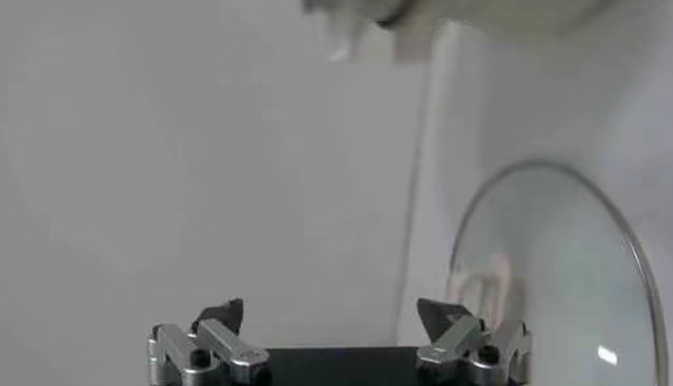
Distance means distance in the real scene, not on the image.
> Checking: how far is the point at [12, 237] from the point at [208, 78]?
36.6 centimeters
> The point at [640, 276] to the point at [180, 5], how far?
60.9 centimeters
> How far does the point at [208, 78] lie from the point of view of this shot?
62.0 centimeters
